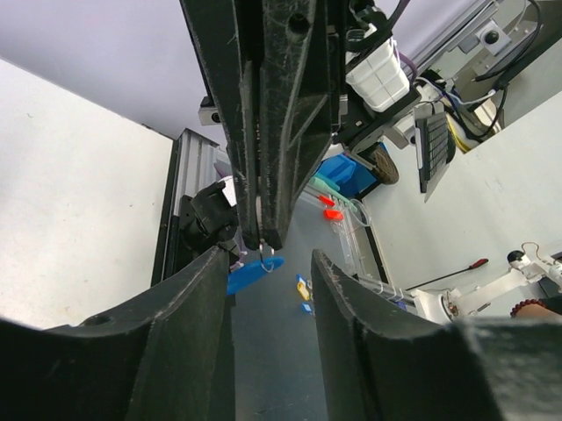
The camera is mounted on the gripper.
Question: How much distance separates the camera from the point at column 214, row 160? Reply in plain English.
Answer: Maybe 82.1 cm.

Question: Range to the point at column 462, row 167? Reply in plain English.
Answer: Looks like 236.3 cm.

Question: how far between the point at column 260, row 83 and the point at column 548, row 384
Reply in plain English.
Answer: My estimate is 12.1 cm.

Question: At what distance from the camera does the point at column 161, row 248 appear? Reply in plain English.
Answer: Maybe 60.0 cm.

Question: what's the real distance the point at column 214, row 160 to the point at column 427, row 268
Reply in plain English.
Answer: 197.3 cm or so.

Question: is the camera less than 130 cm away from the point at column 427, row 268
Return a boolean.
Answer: False

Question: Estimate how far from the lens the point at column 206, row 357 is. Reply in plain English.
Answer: Its depth is about 10.9 cm.

